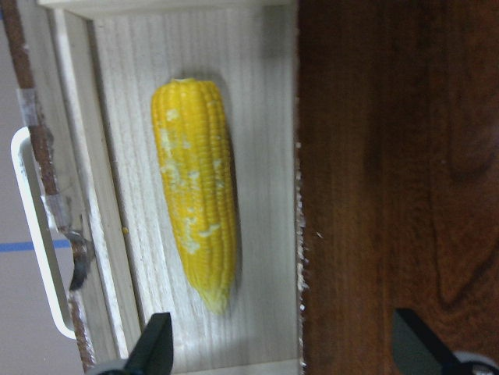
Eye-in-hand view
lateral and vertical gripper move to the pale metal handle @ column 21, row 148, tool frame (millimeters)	167 to the left, 75 up
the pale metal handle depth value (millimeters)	241
